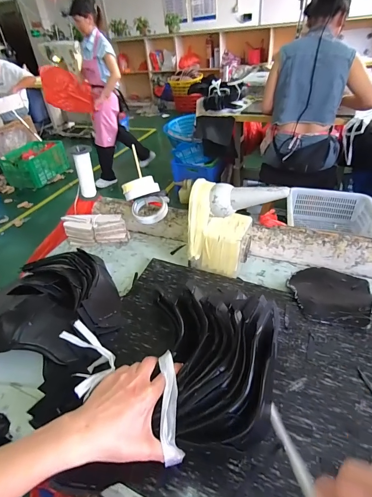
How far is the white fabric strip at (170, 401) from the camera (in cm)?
36.1
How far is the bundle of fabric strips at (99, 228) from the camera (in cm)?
81.2
